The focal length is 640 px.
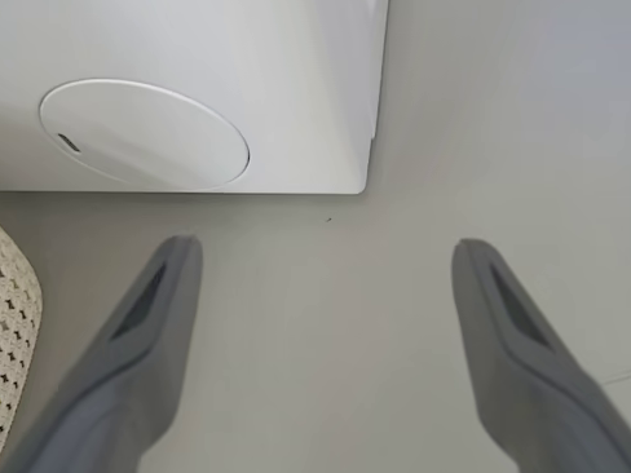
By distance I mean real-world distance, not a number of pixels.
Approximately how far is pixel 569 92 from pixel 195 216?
0.779ft

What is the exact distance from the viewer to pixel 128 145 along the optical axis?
32.9cm

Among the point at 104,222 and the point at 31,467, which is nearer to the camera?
the point at 31,467

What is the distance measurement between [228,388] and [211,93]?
0.516 ft

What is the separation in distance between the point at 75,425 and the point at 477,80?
0.364 metres

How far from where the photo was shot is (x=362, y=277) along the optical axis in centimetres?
35.2

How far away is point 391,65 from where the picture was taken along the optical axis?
0.404 metres

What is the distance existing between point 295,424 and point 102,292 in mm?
141

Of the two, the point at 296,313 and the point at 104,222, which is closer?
the point at 296,313

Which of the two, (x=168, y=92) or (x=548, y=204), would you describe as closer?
(x=168, y=92)

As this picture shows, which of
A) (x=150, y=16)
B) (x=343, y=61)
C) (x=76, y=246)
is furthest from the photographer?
(x=76, y=246)

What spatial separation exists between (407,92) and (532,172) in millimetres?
91

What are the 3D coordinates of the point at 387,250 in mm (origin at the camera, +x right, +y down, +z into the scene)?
(40, 7, 355)

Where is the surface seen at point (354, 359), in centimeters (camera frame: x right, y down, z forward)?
(2.1, 6.2, 33.5)

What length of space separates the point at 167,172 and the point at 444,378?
0.182 meters

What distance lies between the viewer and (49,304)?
15.21 inches

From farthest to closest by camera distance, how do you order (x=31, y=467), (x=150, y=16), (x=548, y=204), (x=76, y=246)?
(x=76, y=246) → (x=548, y=204) → (x=150, y=16) → (x=31, y=467)

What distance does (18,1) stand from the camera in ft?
0.753

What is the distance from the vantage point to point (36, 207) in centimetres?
41.6

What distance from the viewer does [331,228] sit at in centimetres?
36.8

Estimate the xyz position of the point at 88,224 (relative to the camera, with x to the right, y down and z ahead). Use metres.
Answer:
(-0.144, -0.008, 0.404)

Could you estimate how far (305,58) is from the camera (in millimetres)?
247

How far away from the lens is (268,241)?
1.226ft
